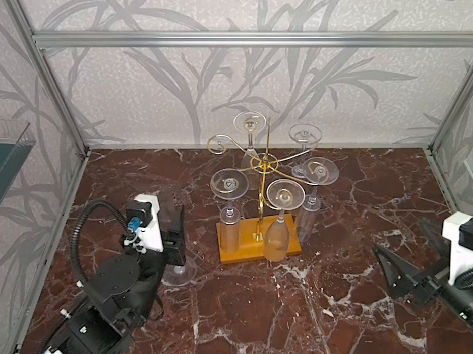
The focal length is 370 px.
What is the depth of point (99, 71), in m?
1.061
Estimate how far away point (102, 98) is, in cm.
112.7
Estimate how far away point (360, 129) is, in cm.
124.3
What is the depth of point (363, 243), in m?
1.006
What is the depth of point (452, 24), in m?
0.964
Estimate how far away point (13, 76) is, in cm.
92.4
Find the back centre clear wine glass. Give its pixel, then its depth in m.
(251, 122), 0.812 m
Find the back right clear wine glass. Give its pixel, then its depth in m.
(302, 134), 0.801 m
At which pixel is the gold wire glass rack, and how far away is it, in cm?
(264, 164), 76.0 cm
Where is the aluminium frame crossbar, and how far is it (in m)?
(40, 39), 0.953 m
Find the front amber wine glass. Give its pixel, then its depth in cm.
(284, 195), 68.9 cm
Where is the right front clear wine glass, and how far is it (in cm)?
(318, 171), 72.0 cm
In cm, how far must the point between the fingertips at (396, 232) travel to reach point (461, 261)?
11.2
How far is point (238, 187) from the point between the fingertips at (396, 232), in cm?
28.4
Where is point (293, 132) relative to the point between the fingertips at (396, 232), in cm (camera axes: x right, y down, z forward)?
-13.0, -18.5, 22.5
